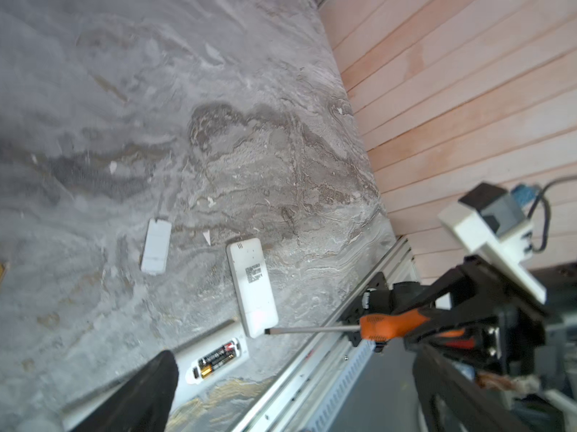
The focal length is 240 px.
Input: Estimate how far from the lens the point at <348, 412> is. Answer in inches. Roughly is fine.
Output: Around 17 inches.
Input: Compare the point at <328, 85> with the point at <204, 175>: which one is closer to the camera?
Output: The point at <204, 175>.
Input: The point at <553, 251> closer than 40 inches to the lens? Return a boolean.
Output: True
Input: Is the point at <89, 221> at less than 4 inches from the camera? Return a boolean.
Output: False
